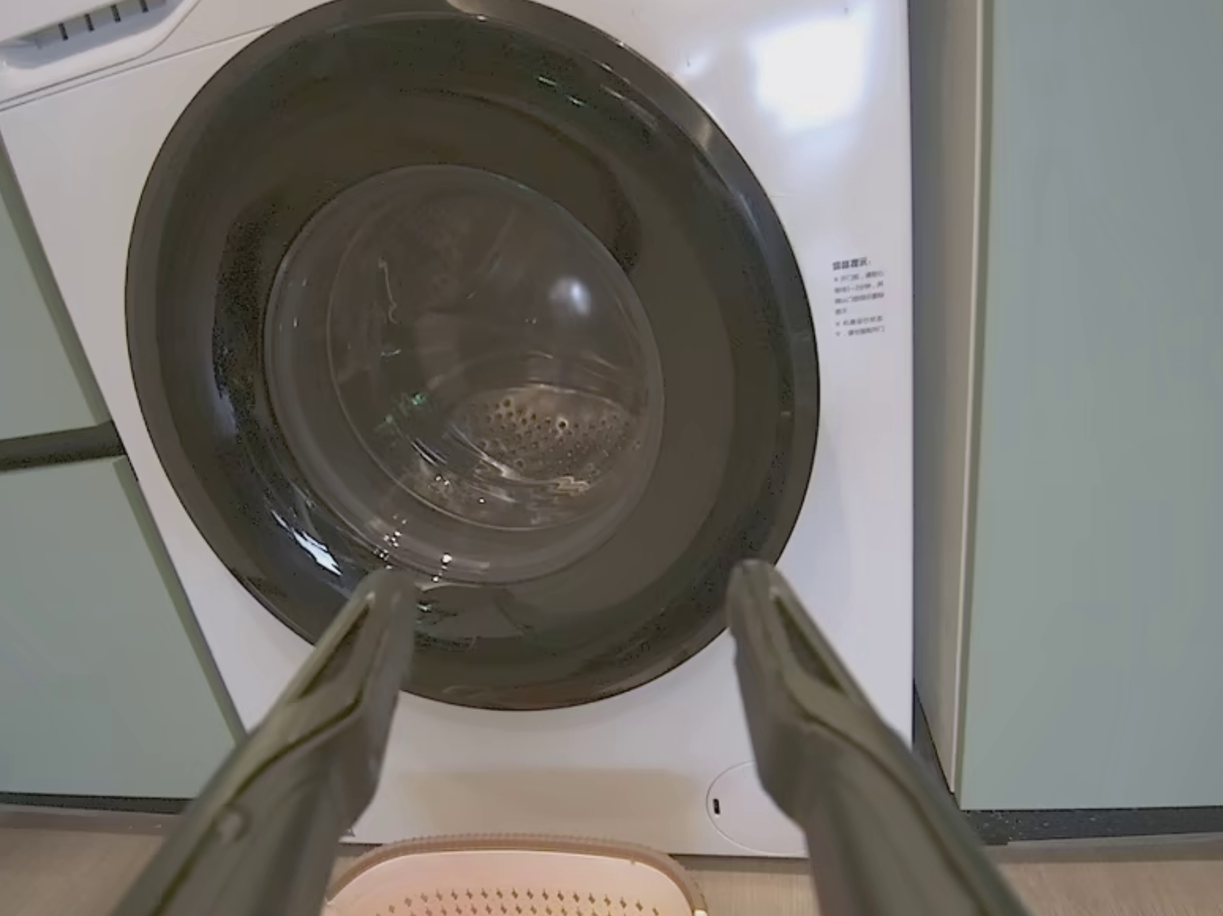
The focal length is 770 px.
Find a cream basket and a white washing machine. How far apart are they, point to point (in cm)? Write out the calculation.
Cream basket: pixel (536, 905), depth ~ 60.1 cm
White washing machine: pixel (817, 86), depth ~ 42.3 cm
Gap in the image plane ~ 58.0 cm
Depth gap = 60.1 - 42.3 = 17.8 cm
Distance = sqrt(gap in the image plane**2 + depth gap**2) = sqrt(58.0**2 + 17.8**2) = 60.7 cm
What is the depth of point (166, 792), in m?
0.81
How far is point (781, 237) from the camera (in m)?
0.43
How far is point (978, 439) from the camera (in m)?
0.50
